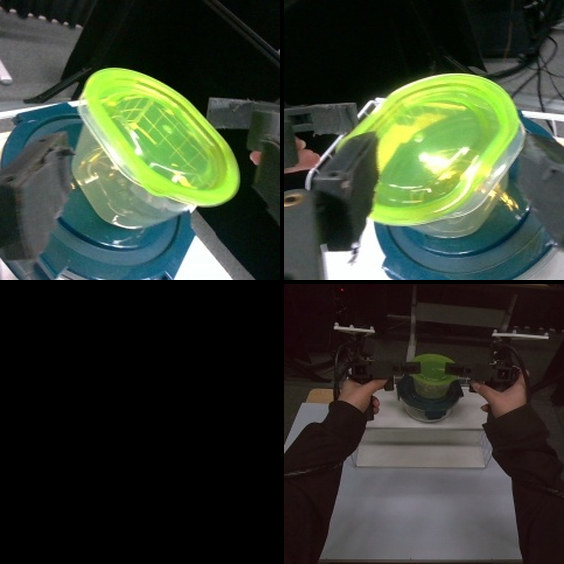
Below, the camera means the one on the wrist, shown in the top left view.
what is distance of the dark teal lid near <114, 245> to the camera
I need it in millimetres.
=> Approximately 151 millimetres.
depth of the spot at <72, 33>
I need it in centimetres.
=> Looks like 239.2 centimetres.
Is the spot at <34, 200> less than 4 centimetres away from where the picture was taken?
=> Nope.
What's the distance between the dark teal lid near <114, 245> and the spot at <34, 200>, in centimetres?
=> 9.2 centimetres
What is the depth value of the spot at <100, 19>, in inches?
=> It's roughly 52.0 inches from the lens.
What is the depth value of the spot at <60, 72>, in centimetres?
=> It's roughly 182.0 centimetres from the lens.
